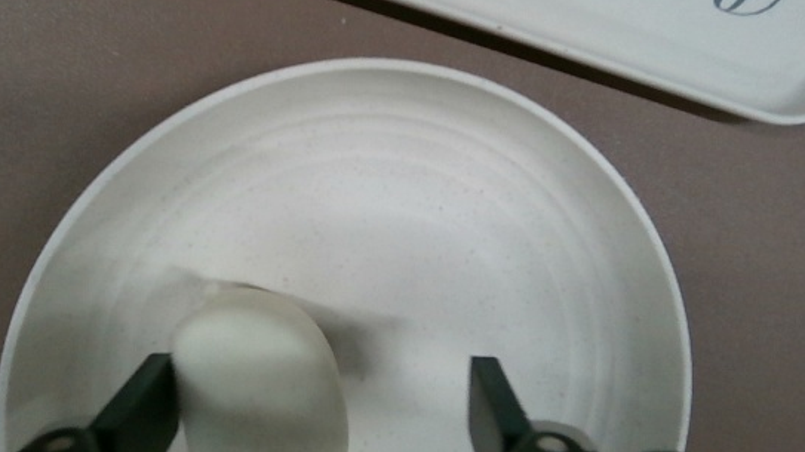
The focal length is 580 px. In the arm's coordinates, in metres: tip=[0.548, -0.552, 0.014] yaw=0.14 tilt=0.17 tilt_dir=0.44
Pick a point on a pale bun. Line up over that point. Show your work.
Pale bun: pixel (258, 412)
Going straight down, the gripper lands at: (322, 396)
Error right in the picture: about -0.017 m
Error up in the picture: about 0.006 m (measured parallel to the ground, though from here the point appears below the landing spot)
Picture right, in the arm's axes = (cos(yaw), sin(yaw)) = (cos(0.14), sin(0.14)) = (0.990, 0.140)
Picture up, in the arm's axes = (-sin(yaw), cos(yaw)) = (-0.140, 0.990)
Move = error right * picture right + error up * picture up = -0.017 * (0.990, 0.140) + 0.006 * (-0.140, 0.990) = (-0.018, 0.004) m
Target = tip + move = (0.548, -0.552) + (-0.018, 0.004) = (0.530, -0.548) m
Length of the move = sqrt((-0.018)^2 + 0.004^2) = 0.018 m
Already lined up (within 0.02 m)? 0.018 < 0.02, so yes
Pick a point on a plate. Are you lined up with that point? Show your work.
Plate: pixel (473, 203)
Going straight down, the gripper lands at: (322, 396)
Error right in the picture: about 0.049 m
Error up in the picture: about 0.054 m
Picture right, in the arm's axes = (cos(yaw), sin(yaw)) = (cos(0.14), sin(0.14)) = (0.990, 0.140)
Picture up, in the arm's axes = (-sin(yaw), cos(yaw)) = (-0.140, 0.990)
Move = error right * picture right + error up * picture up = 0.049 * (0.990, 0.140) + 0.054 * (-0.140, 0.990) = (0.041, 0.060) m
Target = tip + move = (0.548, -0.552) + (0.041, 0.060) = (0.589, -0.492) m
Length of the move = sqrt(0.041^2 + 0.060^2) = 0.073 m
Lined up (within 0.02 m)? 0.073 >= 0.02, so no
